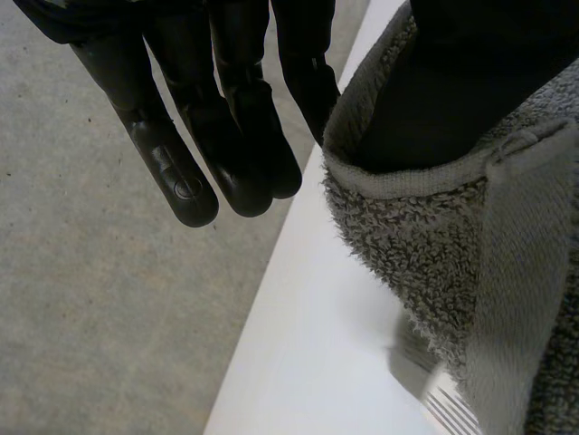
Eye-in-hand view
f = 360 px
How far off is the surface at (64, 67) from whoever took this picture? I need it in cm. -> 48 cm or so.
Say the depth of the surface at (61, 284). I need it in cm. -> 48 cm from the camera.
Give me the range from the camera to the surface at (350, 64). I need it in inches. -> The surface at (350, 64) sits about 23 in away.
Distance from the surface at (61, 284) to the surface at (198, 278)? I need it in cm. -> That's roughly 18 cm.
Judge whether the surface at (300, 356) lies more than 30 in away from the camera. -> No
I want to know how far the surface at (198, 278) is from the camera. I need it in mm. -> About 536 mm from the camera.
